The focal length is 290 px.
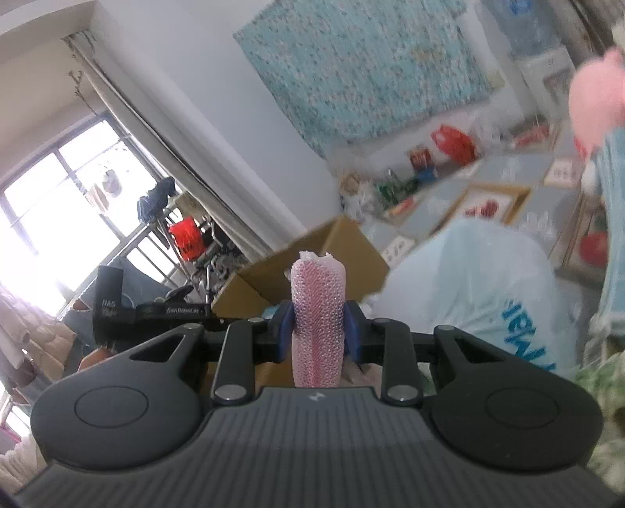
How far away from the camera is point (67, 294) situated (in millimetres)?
1849

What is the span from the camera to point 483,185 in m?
0.392

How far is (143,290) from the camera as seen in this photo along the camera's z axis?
2.211m

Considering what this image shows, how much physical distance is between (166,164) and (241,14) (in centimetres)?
113.8

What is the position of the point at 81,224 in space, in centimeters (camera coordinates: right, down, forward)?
(-216.4, -16.7, 207.0)

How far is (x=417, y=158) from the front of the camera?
1.717m

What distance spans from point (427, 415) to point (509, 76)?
1.784m

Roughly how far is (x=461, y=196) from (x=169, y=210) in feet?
8.566

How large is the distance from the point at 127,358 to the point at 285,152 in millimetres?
1827

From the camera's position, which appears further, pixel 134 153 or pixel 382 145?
pixel 134 153

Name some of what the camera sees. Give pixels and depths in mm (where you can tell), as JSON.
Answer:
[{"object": "blue patterned wall hanging", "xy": [364, 70], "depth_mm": 1479}, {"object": "pink mesh-textured foam roll", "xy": [319, 308]}, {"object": "open brown cardboard box", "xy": [344, 242], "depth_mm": 360}]

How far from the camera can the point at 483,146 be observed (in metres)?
1.339

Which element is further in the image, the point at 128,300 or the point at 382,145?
the point at 128,300

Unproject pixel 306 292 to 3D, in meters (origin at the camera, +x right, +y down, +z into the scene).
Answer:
(-0.003, 0.022, 0.129)

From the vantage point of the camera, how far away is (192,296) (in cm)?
210.3

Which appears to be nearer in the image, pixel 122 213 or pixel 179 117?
pixel 179 117

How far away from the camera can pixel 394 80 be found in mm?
1452

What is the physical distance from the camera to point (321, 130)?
6.071 ft
